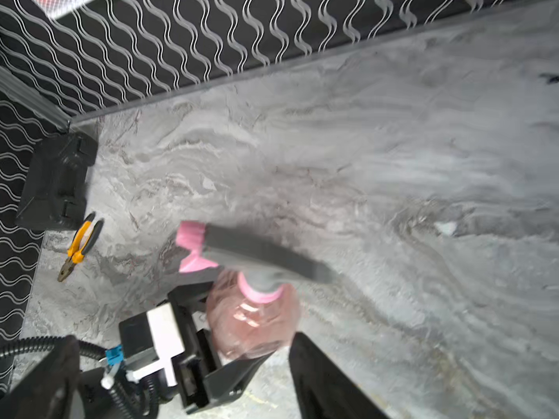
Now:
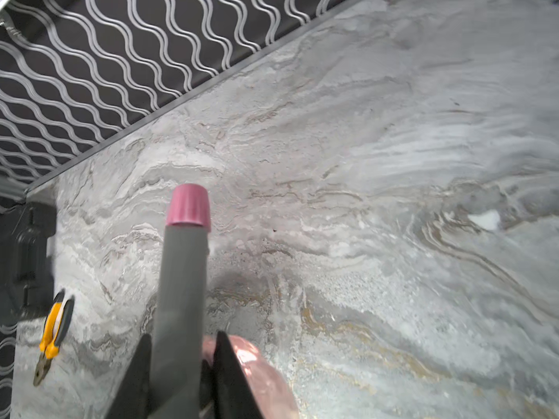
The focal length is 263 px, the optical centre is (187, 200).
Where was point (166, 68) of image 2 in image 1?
[228, 48]
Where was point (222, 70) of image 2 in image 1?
[274, 62]
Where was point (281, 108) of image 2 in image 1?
[318, 108]
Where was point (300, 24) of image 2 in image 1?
[350, 42]
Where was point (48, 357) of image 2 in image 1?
[74, 261]
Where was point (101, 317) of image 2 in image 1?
[126, 240]
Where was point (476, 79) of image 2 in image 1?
[472, 125]
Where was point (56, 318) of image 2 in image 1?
[84, 233]
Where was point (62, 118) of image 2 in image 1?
[124, 66]
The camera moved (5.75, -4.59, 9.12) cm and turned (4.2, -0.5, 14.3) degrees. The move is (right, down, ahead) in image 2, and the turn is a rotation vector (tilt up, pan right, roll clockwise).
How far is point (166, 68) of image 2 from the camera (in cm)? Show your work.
Match in image 1: (228, 48)
Lens distortion: small, but non-square pixels can throw off triangulation
Depth ~ 48.1 cm
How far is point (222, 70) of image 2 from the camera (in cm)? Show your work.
Match in image 1: (274, 62)
Lens distortion: small, but non-square pixels can throw off triangulation
Depth ~ 48.4 cm
